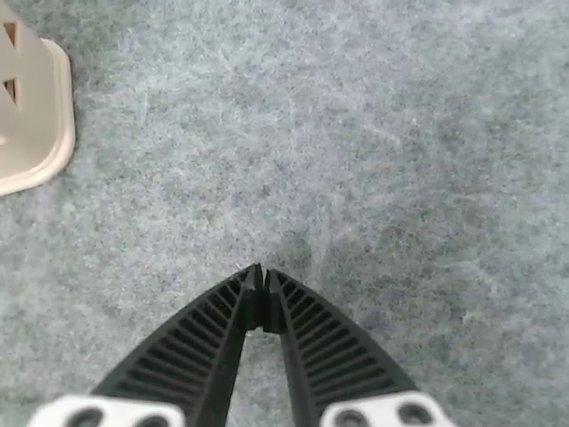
Which is the more faraway one, the point at (221, 27) or the point at (506, 323)? the point at (221, 27)
the depth at the point at (419, 189)? Round it. Say it as you would aloud. fourteen centimetres
How far into the scene is the point at (368, 403), counting from the camera? Round it. Say it as you would aloud. seven centimetres
how far is it the point at (119, 338) to the point at (36, 124)
Round it. Say it as you would aloud. eight centimetres
